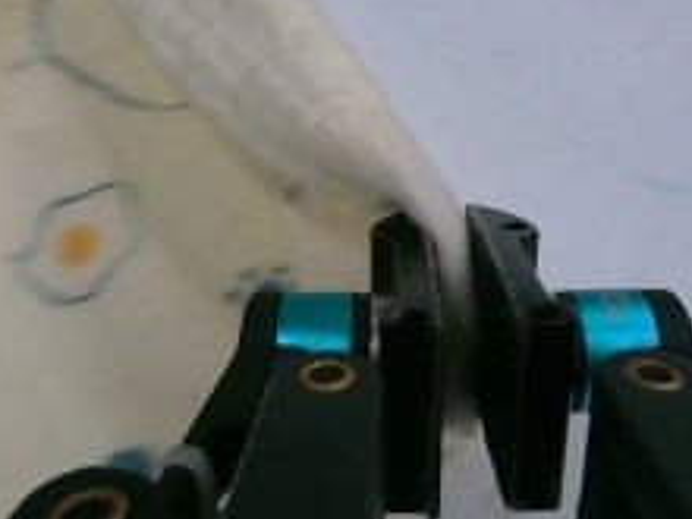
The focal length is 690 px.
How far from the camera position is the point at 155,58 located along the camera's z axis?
0.588 feet

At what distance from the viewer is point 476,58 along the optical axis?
0.19 m

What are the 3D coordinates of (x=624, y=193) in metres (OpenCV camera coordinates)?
(0.068, -0.016, 0.164)

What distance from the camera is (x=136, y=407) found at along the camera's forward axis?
0.458ft

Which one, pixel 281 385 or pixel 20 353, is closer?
pixel 281 385

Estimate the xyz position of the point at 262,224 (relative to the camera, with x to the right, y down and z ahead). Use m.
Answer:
(-0.019, -0.008, 0.158)

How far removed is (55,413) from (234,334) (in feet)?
0.12

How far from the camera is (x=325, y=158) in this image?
137 mm

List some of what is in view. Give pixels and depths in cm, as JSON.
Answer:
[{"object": "cloth", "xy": [246, 67], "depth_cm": 15.2}]

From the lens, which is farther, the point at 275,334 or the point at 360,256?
the point at 360,256

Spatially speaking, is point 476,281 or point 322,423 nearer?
point 322,423

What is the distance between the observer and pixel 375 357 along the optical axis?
0.08m

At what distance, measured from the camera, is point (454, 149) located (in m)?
0.17

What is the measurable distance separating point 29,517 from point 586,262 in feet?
0.42

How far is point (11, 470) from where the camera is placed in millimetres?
134

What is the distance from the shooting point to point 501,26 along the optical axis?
0.640ft

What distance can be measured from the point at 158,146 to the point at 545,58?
108 mm
